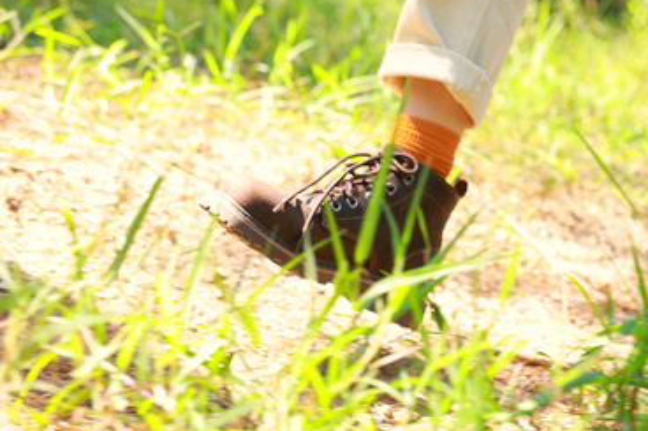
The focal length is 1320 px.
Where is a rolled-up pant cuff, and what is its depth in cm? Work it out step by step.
Location: (441, 71)
Endpoints: (384, 53), (492, 94)
Size in the image = sqrt((492 - 384)**2 + (94 - 53)**2) = 116 px
Actual size ~ 11.7 cm
Distance from the camera = focal length * actual size / size in the image = 1320 * 11.7 / 116 = 133.1 cm
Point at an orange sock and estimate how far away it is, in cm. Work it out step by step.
Location: (427, 143)
Endpoints: (397, 124), (453, 159)
Size in the image = sqrt((453 - 397)**2 + (159 - 124)**2) = 66 px
Actual size ~ 6.9 cm
Distance from the camera = focal length * actual size / size in the image = 1320 * 6.9 / 66 = 138.0 cm
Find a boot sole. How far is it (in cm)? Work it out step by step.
Location: (263, 236)
Endpoints: (199, 201), (368, 284)
Size in the image = sqrt((368 - 199)**2 + (284 - 201)**2) = 188 px
Actual size ~ 18.9 cm
Distance from the camera = focal length * actual size / size in the image = 1320 * 18.9 / 188 = 132.7 cm
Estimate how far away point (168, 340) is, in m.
1.139
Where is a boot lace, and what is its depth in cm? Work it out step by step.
Location: (354, 180)
Endpoints: (273, 210), (414, 159)
Size in the image = sqrt((414 - 273)**2 + (210 - 159)**2) = 150 px
Actual size ~ 15.6 cm
Distance from the camera = focal length * actual size / size in the image = 1320 * 15.6 / 150 = 137.3 cm
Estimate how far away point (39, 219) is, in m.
1.420
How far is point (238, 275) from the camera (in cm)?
147.9
